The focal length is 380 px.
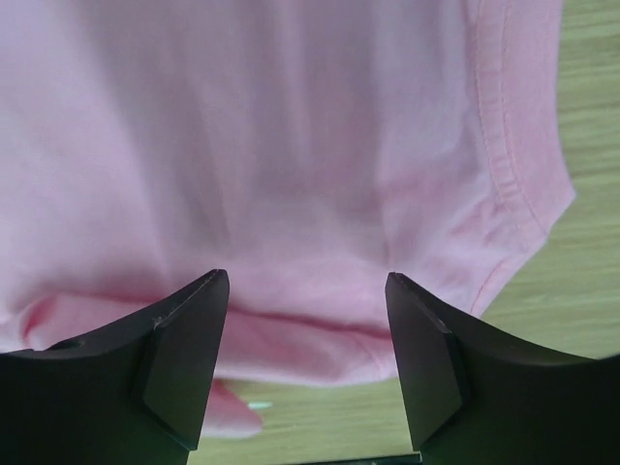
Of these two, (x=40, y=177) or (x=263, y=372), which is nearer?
(x=40, y=177)

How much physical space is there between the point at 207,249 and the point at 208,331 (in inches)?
2.03

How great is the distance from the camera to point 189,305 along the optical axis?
10.2 centimetres

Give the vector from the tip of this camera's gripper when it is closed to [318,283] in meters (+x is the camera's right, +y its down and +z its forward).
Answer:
(0.006, 0.006, 0.030)

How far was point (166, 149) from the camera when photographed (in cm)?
13.6

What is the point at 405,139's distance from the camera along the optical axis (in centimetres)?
13.7

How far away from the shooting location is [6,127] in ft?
0.42

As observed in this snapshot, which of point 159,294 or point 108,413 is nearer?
point 108,413

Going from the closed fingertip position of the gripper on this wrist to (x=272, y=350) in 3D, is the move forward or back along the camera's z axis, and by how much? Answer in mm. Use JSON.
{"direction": "forward", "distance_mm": 33}

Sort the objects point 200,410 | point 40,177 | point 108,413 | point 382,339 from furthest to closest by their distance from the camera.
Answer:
point 382,339 > point 40,177 > point 200,410 > point 108,413

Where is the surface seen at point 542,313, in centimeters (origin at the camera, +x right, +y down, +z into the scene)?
(12.3, 4.3, 20.0)

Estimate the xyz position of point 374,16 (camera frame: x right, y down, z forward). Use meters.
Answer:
(0.019, -0.064, 0.112)

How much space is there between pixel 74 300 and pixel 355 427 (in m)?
0.20

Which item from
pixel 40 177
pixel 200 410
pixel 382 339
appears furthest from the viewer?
pixel 382 339

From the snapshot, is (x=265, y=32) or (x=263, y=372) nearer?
(x=265, y=32)

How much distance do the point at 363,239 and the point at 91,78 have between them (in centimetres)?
11.5

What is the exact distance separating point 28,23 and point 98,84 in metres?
0.02

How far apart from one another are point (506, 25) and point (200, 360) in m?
0.14

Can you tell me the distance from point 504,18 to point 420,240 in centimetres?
8.7

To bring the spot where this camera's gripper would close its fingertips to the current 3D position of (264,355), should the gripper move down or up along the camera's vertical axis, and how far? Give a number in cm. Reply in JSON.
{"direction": "down", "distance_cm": 4.1}

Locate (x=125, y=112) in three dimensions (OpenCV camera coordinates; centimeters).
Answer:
(-6.3, -4.0, 12.7)

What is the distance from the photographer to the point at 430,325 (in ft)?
0.30

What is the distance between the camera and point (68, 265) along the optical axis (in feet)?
0.55

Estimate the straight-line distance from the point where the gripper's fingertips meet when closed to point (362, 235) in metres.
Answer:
0.03

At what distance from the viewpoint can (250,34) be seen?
11.4cm

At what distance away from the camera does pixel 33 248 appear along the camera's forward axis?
160 millimetres

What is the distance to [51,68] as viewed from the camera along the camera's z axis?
0.12 meters
